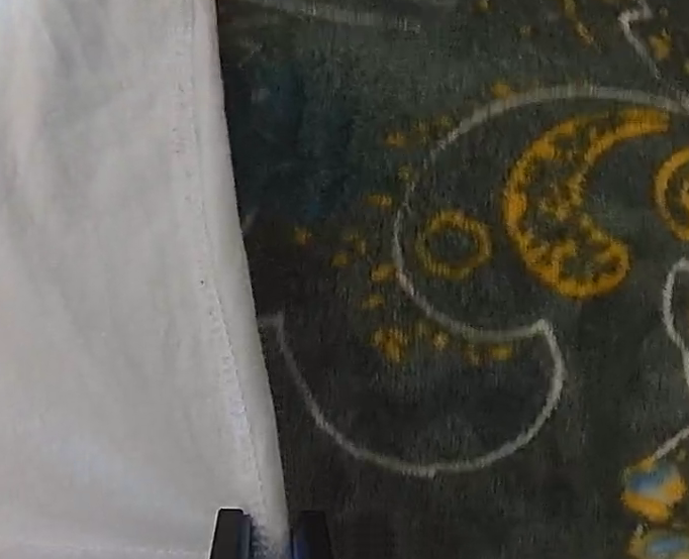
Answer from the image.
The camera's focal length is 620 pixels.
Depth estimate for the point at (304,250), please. 150 mm
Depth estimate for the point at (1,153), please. 139 mm
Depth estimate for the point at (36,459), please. 133 mm
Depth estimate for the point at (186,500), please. 125 mm
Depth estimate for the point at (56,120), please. 140 mm
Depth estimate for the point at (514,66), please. 147 mm
